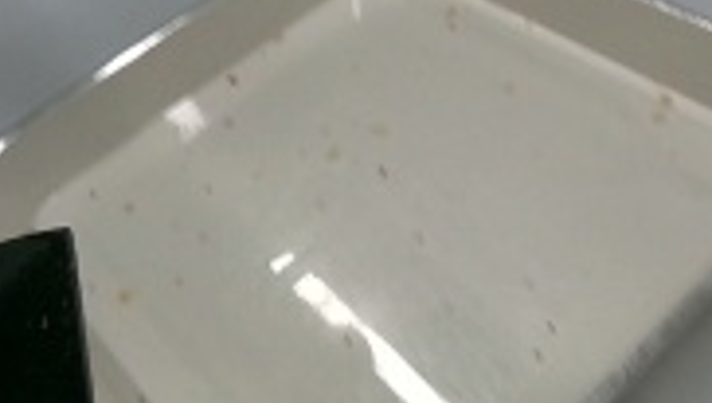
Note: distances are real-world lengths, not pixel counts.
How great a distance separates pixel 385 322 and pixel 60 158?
0.099 m

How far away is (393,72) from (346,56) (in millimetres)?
16

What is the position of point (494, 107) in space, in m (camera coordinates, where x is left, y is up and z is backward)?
(-0.033, 0.022, -0.201)

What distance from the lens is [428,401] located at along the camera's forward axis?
6.19 inches

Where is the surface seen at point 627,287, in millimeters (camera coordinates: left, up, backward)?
(-53, -17, -162)

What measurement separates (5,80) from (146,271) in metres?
0.102

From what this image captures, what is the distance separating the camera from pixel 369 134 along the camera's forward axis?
204 millimetres

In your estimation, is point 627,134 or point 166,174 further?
point 166,174

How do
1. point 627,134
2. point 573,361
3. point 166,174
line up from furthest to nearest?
point 166,174 → point 627,134 → point 573,361

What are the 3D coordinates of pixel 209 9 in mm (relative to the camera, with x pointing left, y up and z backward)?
(38, 51, -229)

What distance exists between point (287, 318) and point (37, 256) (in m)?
0.096

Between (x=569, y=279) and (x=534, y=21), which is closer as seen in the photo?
(x=569, y=279)

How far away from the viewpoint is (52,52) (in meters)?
0.263

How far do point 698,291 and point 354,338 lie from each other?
2.60 inches

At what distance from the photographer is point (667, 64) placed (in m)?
0.189

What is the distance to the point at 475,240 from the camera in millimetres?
178

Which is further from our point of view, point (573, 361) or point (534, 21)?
point (534, 21)

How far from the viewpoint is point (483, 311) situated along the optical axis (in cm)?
16.6

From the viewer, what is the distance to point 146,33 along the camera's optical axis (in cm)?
25.9

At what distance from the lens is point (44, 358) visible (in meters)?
0.083

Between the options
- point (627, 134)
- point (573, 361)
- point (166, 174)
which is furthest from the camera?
point (166, 174)

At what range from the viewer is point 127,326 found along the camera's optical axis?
0.186m

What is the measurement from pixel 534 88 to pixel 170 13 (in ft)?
0.393
